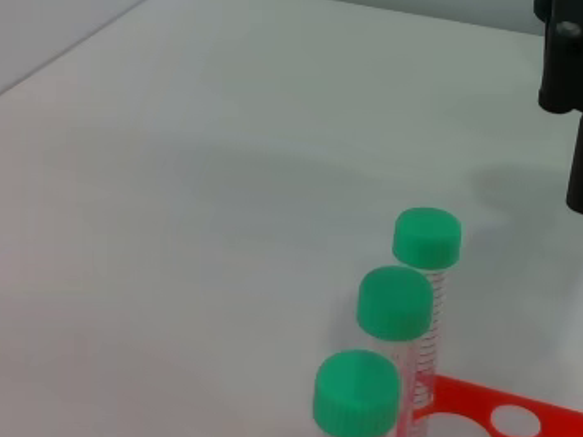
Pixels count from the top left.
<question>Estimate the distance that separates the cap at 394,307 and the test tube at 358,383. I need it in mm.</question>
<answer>~33mm</answer>
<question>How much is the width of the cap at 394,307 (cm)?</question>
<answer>~2.0cm</answer>
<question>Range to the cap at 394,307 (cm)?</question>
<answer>~26.6cm</answer>
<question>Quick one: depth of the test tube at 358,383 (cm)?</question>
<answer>~23.5cm</answer>
